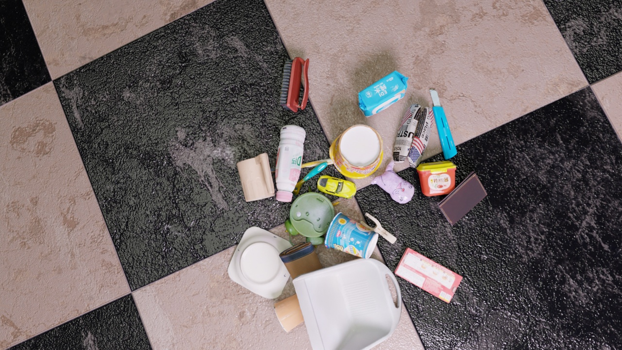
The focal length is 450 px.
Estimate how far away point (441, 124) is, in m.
1.159
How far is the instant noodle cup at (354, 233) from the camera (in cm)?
111.5
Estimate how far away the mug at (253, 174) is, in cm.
116.0
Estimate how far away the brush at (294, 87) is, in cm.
120.1
